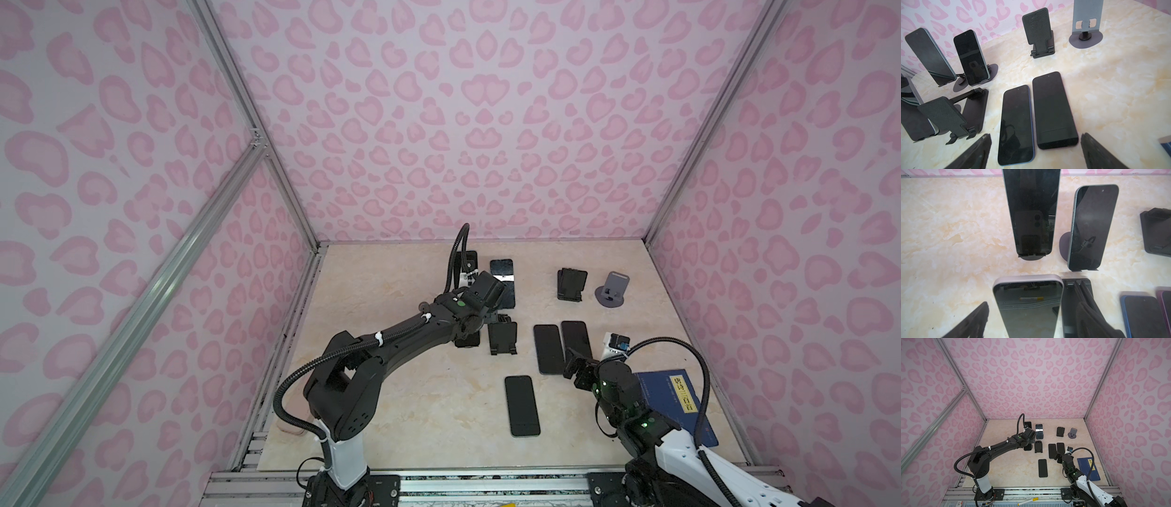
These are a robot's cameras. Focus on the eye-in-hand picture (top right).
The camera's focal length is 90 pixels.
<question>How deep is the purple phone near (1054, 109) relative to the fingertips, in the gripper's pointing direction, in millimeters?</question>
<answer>83</answer>
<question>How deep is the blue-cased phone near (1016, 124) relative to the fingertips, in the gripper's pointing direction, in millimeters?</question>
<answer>78</answer>
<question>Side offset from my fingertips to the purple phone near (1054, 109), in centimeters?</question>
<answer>4.0 right</answer>
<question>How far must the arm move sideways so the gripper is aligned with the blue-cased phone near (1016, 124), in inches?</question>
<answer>1.4 left</answer>
